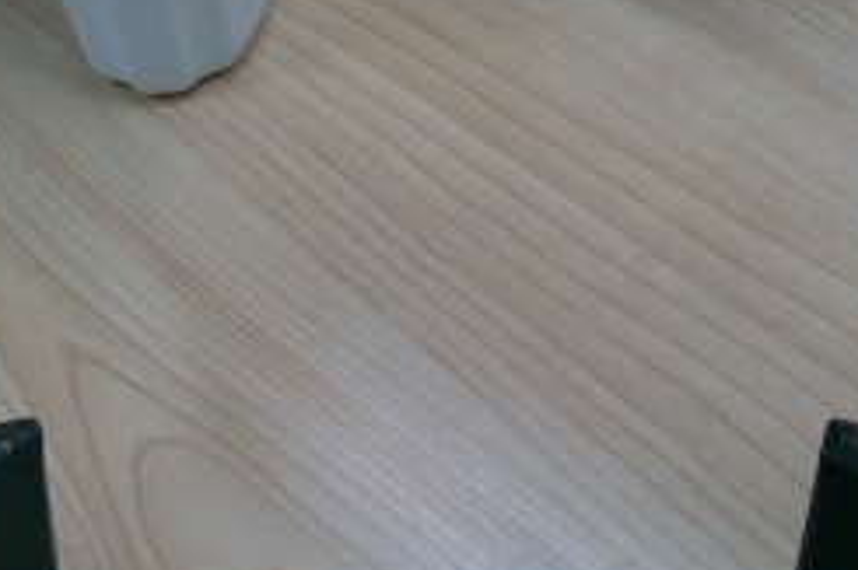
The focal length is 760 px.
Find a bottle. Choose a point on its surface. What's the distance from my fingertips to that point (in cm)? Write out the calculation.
Where the fingertips would meet: pixel (415, 456), depth ≈ 11.2 cm
Bottle: pixel (162, 29), depth ≈ 18.9 cm
Forward = object depth - fingertip depth = 18.9 - 11.2 = 7.7 cm
Right of the fingertips ≈ -5.7 cm
Down from the fingertips ≈ -10.1 cm
Distance = √(forward² + right² + down²) = √(7.7² + (-5.7)² + (-10.1)²) = 13.9 cm
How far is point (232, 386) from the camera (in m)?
0.157
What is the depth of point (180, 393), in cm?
15.7
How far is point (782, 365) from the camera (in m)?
0.154
